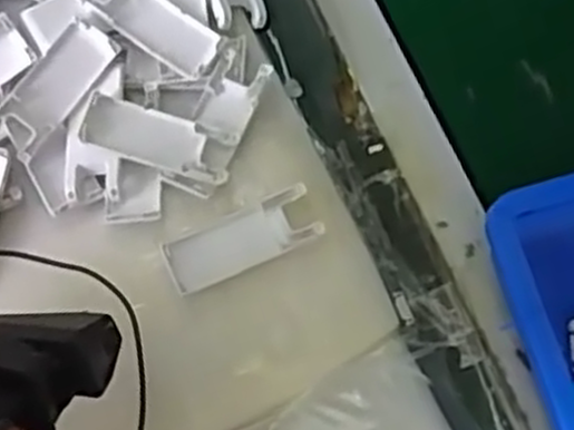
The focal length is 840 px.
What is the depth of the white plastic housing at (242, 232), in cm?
55.6
